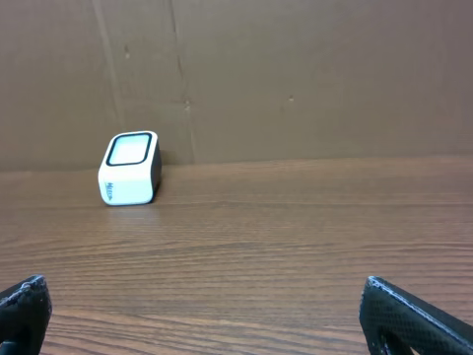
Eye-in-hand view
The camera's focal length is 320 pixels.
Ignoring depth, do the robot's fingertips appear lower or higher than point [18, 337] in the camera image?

Higher

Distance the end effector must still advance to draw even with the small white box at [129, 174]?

39.6 centimetres

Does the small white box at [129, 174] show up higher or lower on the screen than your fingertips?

Higher

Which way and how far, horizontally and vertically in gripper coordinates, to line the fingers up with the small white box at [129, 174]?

Left: 12.2 centimetres and down: 13.9 centimetres

